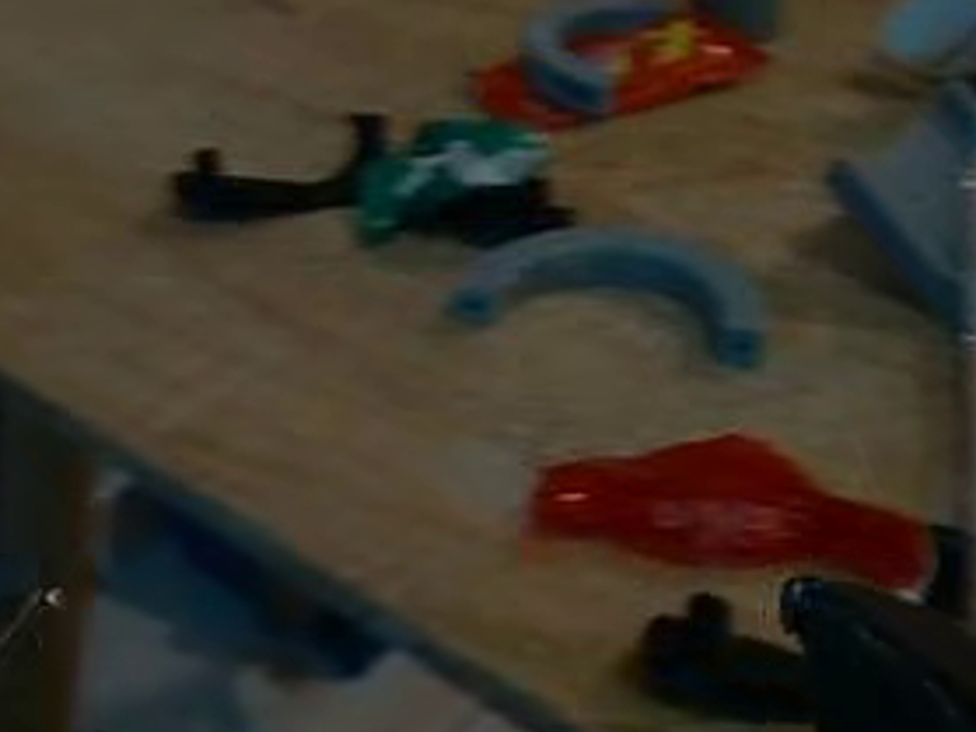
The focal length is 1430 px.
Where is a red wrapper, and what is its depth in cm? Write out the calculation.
Location: (729, 506)
Edges: (536, 482), (926, 523)
Apparent span = sqrt((926 - 536)^2 + (523 - 482)^2) = 392 px
Real span: about 6.6 cm
Depth = focal length * real span / apparent span = 1430 * 6.6 / 392 = 24.1 cm
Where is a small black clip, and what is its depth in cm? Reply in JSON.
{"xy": [729, 663], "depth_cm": 21.3}
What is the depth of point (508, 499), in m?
0.257
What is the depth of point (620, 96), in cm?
38.2
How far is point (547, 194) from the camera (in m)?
0.330
